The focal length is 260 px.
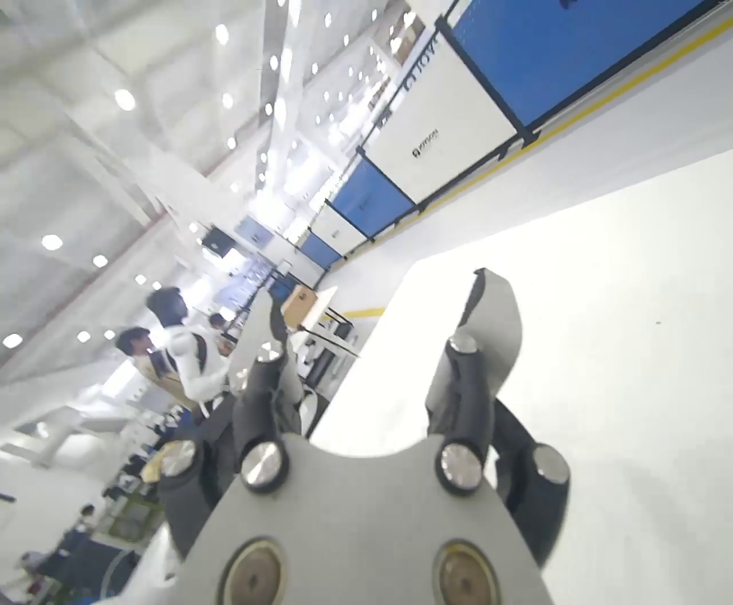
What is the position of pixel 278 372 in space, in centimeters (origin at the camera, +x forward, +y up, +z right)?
(8.0, -2.8, -3.4)

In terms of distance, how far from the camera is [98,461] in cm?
255.7

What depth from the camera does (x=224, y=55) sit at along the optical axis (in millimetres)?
3390

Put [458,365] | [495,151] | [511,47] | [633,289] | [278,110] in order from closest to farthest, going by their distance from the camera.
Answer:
[458,365] < [633,289] < [511,47] < [495,151] < [278,110]

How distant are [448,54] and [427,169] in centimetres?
99.9

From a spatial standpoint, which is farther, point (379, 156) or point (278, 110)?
point (278, 110)

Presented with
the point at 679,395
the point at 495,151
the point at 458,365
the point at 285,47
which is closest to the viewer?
the point at 458,365

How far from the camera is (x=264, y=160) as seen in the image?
16.692 ft

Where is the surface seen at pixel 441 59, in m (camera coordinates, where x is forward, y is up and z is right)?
(2.111, 1.858, 0.467)

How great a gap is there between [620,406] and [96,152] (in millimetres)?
4910

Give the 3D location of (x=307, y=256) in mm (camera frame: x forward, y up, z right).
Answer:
(5083, 553, -1538)

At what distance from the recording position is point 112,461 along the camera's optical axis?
258.0cm

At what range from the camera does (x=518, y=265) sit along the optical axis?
42.4 cm

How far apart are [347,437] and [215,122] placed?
203.82 inches

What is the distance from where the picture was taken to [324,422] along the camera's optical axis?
62.4 centimetres

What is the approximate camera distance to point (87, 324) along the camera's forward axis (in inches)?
158.39

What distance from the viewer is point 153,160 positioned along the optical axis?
11.083 ft

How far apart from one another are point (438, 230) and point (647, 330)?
238.9cm

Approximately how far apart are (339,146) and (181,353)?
519.8 centimetres

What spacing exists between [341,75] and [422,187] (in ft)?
11.09

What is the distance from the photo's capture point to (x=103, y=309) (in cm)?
418.6

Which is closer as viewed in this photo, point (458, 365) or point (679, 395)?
point (458, 365)
